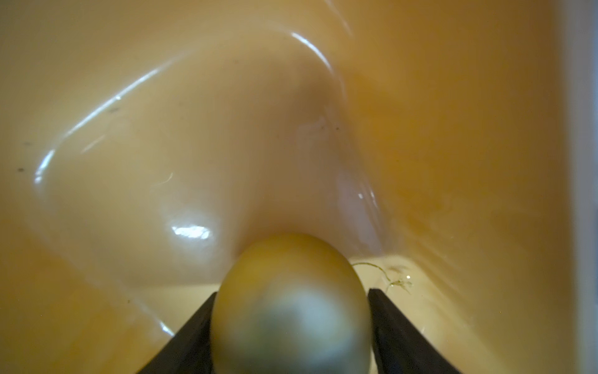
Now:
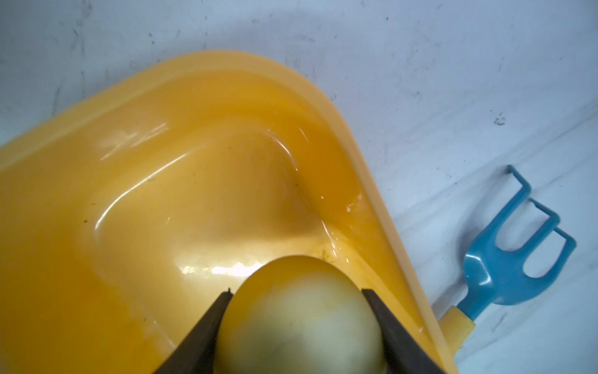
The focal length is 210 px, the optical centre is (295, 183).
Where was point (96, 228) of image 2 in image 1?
[38, 181]
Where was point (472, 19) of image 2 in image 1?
out of view
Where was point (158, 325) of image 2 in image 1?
[147, 309]
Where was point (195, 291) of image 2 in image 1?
[192, 270]
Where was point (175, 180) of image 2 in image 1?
[151, 111]
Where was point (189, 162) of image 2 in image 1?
[171, 82]
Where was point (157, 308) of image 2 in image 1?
[142, 289]
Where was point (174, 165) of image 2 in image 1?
[147, 87]
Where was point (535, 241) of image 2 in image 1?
out of view
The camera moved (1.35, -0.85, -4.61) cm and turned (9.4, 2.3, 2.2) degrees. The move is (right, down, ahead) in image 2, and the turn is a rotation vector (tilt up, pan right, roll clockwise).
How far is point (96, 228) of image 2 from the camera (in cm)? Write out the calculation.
Same point in image 1: (38, 181)
Lens distortion: small
Without the rotation = (38, 181) rotated by (-9.4, -2.3, -2.2) degrees = (12, 227)
Shift in x = 12 - 96 = -84 px
Pixels from centre = 12 - 295 = -283 px
Depth = (focal length · move right - pixels from centre · move ahead) / shift = (210 · 1.35 - (-283) · (-4.61)) / (-84) = (283.5 - 1304.63) / (-84) = -1021.13 / (-84) = 12.2 cm
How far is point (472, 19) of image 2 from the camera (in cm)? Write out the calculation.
Same point in image 1: out of view, so can't triangulate
Depth by eye ≈ 14.9 cm
